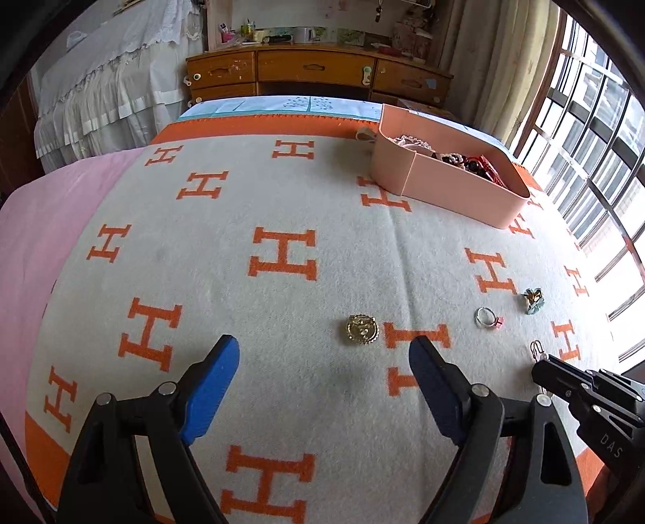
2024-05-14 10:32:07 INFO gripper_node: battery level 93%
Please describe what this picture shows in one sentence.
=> Black robotic gripper jaws, one bearing a blue pad, reach over a pale blanket with an orange letter H pattern, on which lie several small pieces of jewellery and a pink box holding further items, with a wooden dresser and a barred window in the background.
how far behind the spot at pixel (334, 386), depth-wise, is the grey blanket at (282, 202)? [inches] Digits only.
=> 3
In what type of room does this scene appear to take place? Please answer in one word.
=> Bedroom
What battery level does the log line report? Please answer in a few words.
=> 93%
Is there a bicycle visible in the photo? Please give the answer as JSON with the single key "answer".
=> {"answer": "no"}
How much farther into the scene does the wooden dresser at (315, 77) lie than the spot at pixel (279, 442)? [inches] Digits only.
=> 27
